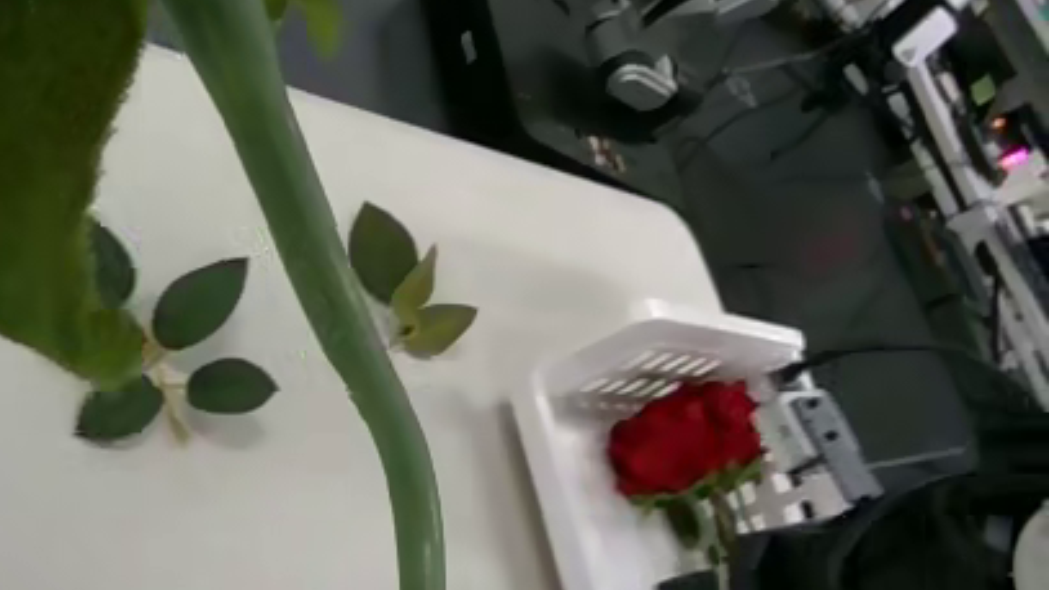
(1) If this picture were projected onto a translucent screen, which side would the red flower near <689, 434> be on for someone watching from behind it: left or right? Answer in JSON.
Solution: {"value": "left"}
(2) Moving sideways at a steady speed, the red flower near <689, 434> would exit the picture quickest by heading which way, right or left? Answer in JSON.
Solution: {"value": "right"}
